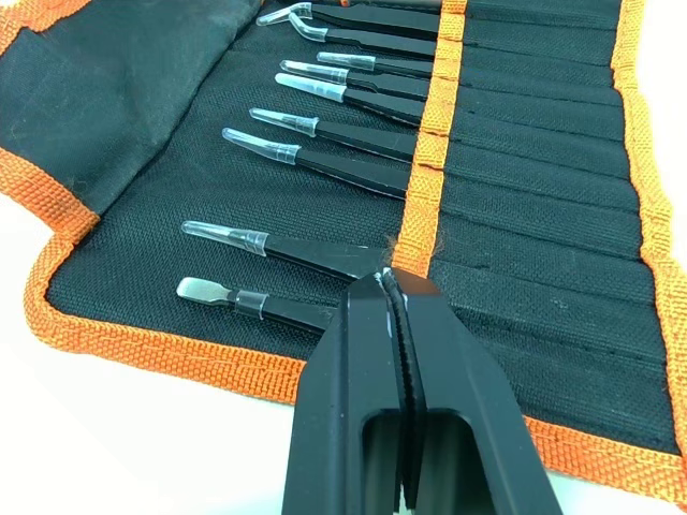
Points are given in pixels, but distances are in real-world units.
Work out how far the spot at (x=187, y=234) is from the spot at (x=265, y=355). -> My estimate is 4.0 cm.
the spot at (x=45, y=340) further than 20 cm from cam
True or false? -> False
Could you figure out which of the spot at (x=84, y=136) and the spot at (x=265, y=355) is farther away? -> Looks like the spot at (x=84, y=136).
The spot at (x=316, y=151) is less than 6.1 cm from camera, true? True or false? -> False
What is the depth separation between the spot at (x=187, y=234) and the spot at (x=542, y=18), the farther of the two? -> by 4.3 cm
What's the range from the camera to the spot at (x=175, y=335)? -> It's roughly 10.1 cm from the lens.
